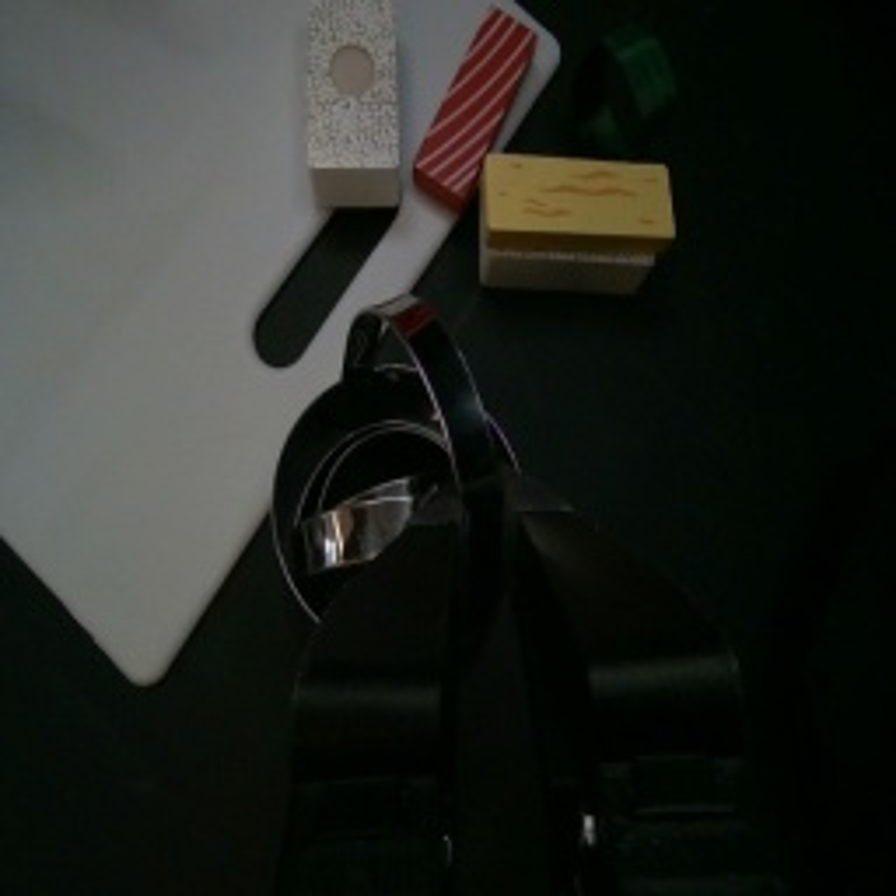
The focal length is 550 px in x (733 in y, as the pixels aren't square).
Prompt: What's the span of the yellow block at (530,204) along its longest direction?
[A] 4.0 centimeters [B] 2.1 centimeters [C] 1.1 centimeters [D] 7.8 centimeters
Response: D

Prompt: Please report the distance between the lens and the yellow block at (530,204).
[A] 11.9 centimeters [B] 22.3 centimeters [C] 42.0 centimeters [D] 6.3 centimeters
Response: B

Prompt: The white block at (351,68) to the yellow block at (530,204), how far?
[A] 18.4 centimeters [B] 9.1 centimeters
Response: B

